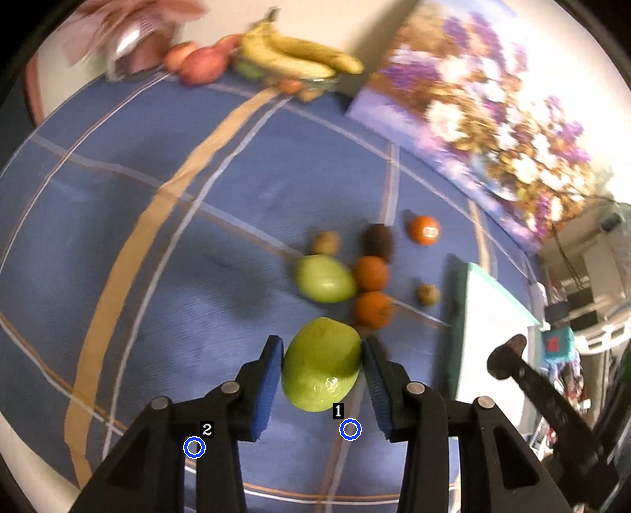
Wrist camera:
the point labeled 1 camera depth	7.2 in
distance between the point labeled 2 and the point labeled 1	5.2 in
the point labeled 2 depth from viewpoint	5.2 in
